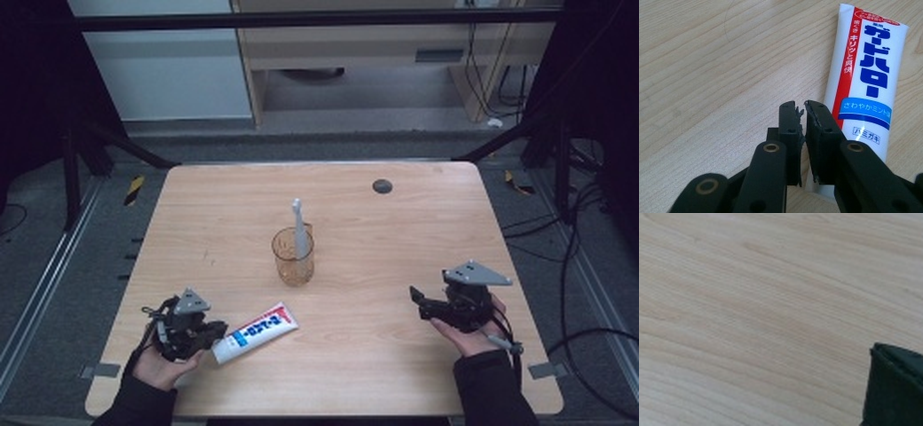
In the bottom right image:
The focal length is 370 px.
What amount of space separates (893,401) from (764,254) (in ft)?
0.636

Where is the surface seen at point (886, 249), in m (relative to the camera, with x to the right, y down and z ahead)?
(0.075, -0.051, 0.290)

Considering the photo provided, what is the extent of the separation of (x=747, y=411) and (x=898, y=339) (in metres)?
0.103

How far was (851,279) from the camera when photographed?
26.3 centimetres

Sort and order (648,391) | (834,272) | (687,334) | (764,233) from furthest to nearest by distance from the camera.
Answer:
1. (764,233)
2. (834,272)
3. (687,334)
4. (648,391)

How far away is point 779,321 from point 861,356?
5.2cm

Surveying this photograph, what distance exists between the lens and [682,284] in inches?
9.48

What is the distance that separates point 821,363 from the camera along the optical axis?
0.212 m

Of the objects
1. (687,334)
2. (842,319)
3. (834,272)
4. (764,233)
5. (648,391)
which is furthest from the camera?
(764,233)

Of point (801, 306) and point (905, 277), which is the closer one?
point (801, 306)

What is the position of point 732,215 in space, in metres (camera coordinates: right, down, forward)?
(-0.041, -0.085, 0.300)

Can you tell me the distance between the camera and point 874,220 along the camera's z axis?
12.37 inches

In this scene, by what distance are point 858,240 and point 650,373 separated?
0.186m

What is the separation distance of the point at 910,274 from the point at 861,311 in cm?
5.4

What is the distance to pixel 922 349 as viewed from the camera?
227 mm

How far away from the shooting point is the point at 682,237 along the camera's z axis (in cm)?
27.5

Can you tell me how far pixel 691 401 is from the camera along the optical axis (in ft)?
0.603

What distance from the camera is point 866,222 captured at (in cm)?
31.1

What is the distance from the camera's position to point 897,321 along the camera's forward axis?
241mm

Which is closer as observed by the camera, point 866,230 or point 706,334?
point 706,334

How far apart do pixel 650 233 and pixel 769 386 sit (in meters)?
0.160

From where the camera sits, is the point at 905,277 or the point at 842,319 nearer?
the point at 842,319

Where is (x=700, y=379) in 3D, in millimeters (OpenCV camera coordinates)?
(-44, 33, 193)
